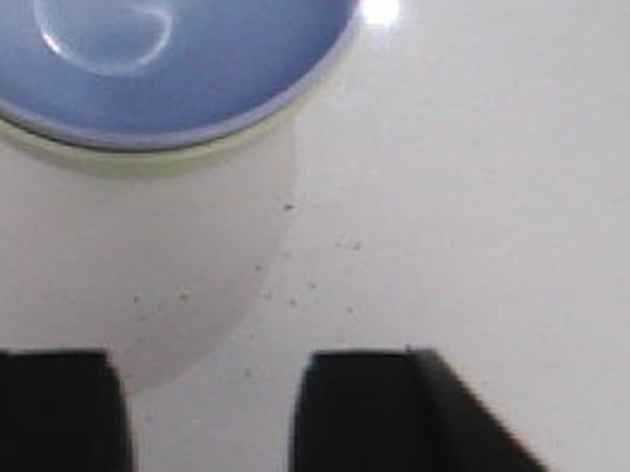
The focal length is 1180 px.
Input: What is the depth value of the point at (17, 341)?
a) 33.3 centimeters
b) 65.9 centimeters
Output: a
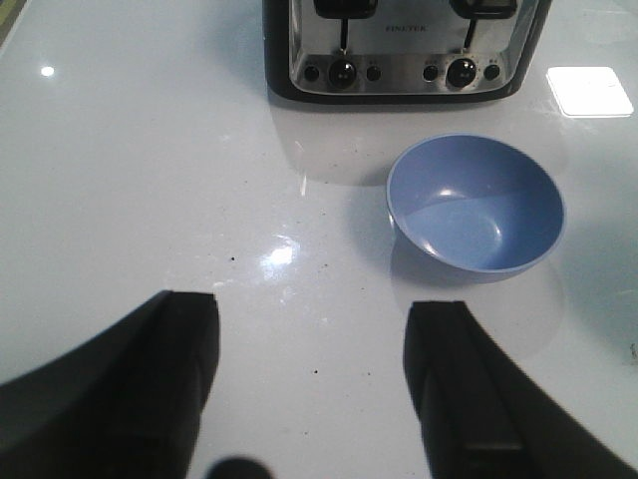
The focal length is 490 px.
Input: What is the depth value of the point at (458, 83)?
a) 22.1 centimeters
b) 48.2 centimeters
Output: b
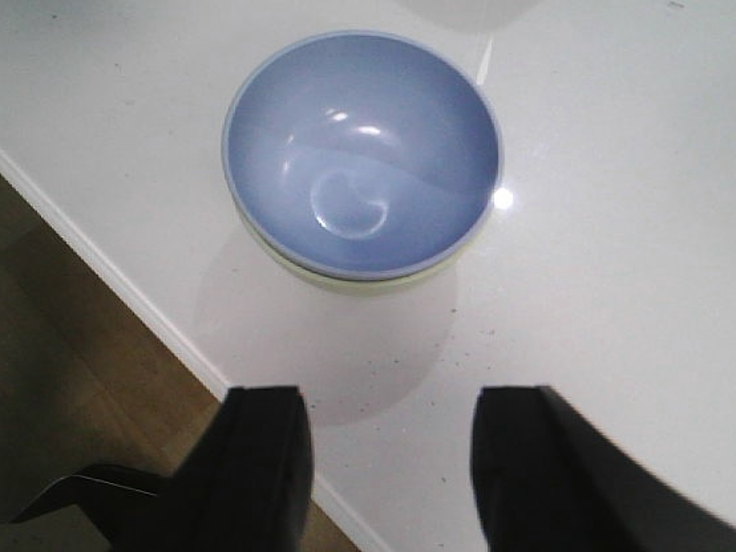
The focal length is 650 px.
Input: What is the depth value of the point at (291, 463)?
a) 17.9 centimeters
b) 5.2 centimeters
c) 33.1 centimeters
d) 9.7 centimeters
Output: d
